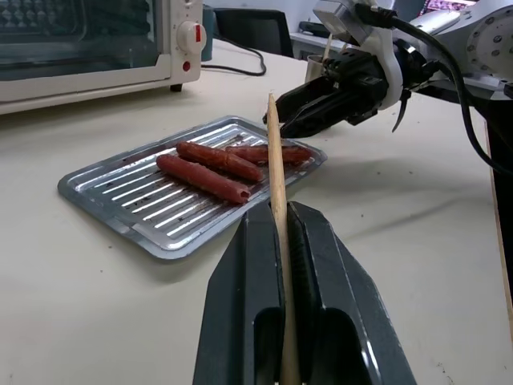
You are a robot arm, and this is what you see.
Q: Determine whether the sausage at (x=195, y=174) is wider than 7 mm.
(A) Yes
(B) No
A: (A) Yes
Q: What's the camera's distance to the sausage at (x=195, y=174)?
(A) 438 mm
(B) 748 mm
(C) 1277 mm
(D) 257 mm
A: (D) 257 mm
